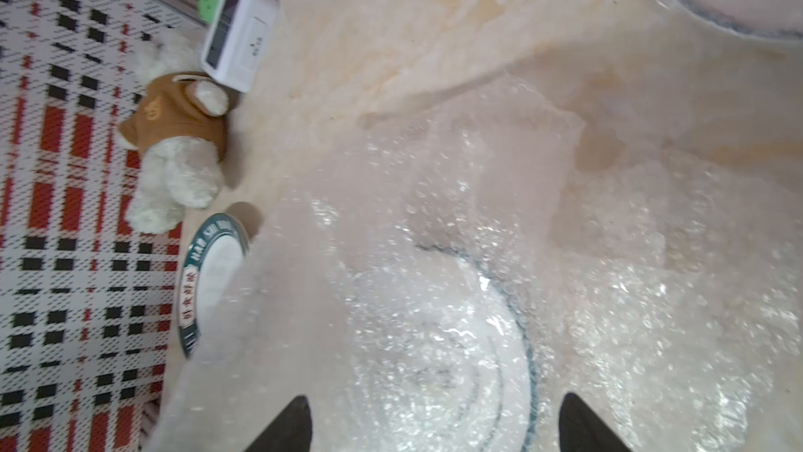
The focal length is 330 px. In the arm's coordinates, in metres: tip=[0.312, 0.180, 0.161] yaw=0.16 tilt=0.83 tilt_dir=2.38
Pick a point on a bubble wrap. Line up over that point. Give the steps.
Bubble wrap: pixel (436, 372)
Where the gripper would land: (552, 350)
Gap right in the image ≈ -0.090 m
Gap up in the image ≈ -0.024 m
Image right, in the arm's axes = (cos(yaw), sin(yaw)) = (cos(0.16), sin(0.16)) = (0.987, 0.159)
Image up, in the arm's axes = (-sin(yaw), cos(yaw)) = (-0.159, 0.987)
Move = gap right · image right + gap up · image up = -0.090 · (0.987, 0.159) + (-0.024) · (-0.159, 0.987) = (-0.085, -0.038) m
New position = tip + move = (0.312, 0.180) + (-0.085, -0.038) = (0.227, 0.142) m
Length of the move = √((-0.085)² + (-0.038)²) = 0.093 m
Lined up already (within 0.02 m)? 0.093 ≥ 0.02, so no
